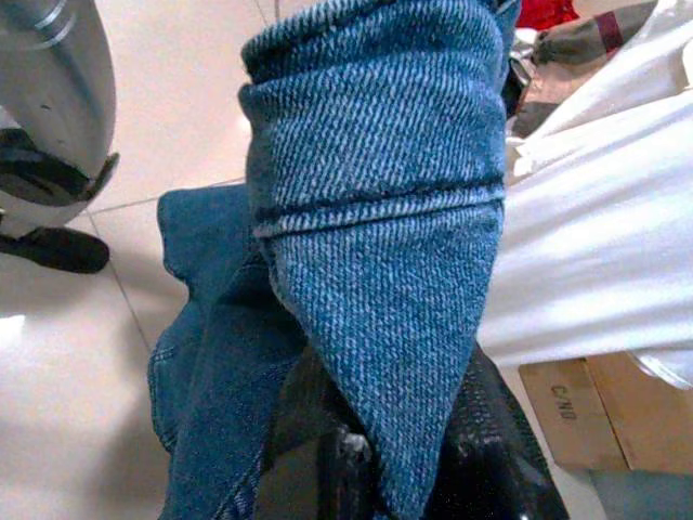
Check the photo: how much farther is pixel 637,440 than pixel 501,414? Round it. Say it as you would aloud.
one hundred centimetres
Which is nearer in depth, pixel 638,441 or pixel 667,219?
pixel 667,219
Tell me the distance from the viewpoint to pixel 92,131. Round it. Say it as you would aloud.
thirty-six centimetres
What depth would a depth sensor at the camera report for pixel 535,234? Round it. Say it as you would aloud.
sixty centimetres
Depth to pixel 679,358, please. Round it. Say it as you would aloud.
fifty-seven centimetres
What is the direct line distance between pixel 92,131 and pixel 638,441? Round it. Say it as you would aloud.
one hundred twenty-eight centimetres
